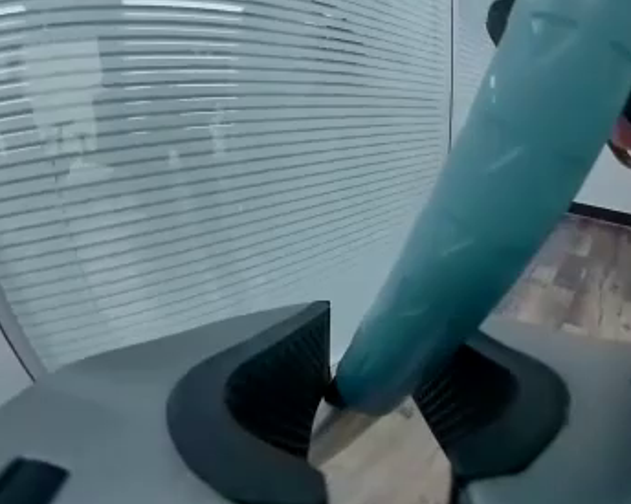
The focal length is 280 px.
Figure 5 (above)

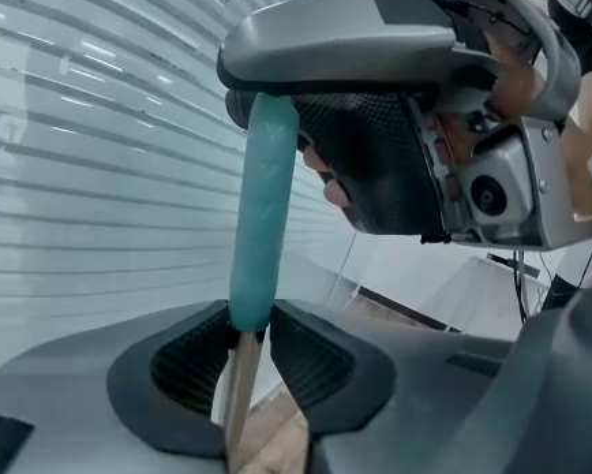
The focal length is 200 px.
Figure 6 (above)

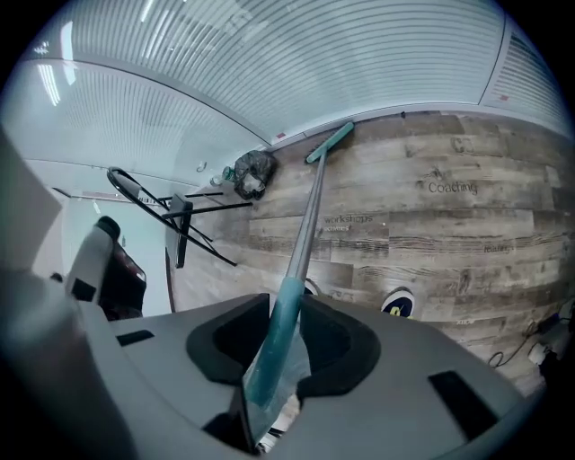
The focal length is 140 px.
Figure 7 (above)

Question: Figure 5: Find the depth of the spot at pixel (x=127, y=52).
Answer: 30cm.

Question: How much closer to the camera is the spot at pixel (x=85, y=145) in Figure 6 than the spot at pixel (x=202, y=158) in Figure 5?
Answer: 35cm.

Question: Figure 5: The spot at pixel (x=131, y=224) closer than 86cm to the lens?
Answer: Yep.

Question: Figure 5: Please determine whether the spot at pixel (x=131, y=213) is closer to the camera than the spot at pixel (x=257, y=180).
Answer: Yep.

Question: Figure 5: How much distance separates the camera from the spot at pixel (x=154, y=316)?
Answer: 50cm.

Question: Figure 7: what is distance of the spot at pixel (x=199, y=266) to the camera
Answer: 138cm.

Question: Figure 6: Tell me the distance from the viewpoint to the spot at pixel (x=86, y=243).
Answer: 11cm.

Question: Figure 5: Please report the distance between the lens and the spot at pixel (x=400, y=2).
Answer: 46cm.

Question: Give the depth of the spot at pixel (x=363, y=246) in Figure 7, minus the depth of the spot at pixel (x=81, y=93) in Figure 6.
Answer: 41cm.

